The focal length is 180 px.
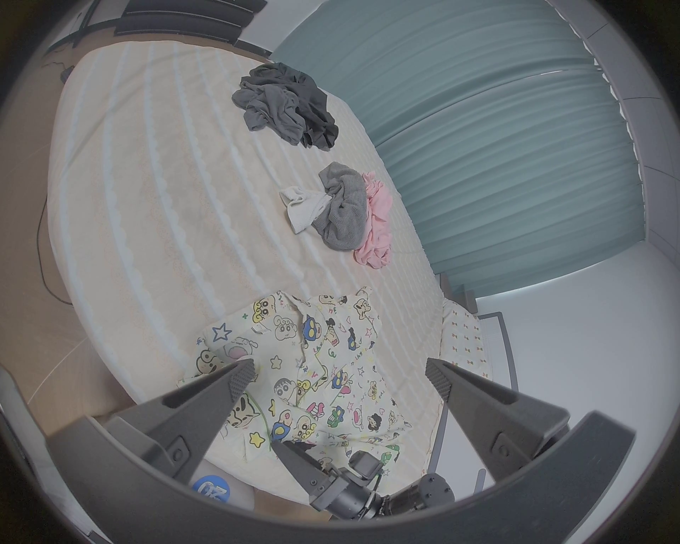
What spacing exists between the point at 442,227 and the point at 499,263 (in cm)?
64.8

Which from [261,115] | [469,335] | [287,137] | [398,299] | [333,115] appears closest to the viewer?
[261,115]

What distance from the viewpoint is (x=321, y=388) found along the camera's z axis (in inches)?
11.89

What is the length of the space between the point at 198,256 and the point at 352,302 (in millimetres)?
330

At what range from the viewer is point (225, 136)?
0.928ft

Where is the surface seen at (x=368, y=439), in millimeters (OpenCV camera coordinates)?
(72, 406, 344)

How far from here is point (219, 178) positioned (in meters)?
0.264

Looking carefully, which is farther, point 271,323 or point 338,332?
point 338,332

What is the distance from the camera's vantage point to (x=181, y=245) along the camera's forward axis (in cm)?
20.1

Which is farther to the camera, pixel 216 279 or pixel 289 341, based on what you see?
pixel 289 341

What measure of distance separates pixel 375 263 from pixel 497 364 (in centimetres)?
116.1

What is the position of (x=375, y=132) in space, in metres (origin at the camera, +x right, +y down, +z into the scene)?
(0.301, -1.134, 1.259)

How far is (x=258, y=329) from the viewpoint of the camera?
25.8cm

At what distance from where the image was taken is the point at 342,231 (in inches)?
16.03

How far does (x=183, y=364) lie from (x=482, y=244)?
1.856 m

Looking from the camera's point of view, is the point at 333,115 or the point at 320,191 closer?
the point at 320,191

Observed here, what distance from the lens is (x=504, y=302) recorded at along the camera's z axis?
1.284m

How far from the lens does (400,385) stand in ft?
1.731

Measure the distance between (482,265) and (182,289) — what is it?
76.70 inches

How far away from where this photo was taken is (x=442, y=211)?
1.360m

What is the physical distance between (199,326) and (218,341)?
3.1 cm

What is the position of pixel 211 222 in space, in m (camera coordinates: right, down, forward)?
(-0.196, -0.075, 0.242)

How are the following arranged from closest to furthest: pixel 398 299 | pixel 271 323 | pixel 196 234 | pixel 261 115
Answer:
1. pixel 196 234
2. pixel 271 323
3. pixel 261 115
4. pixel 398 299
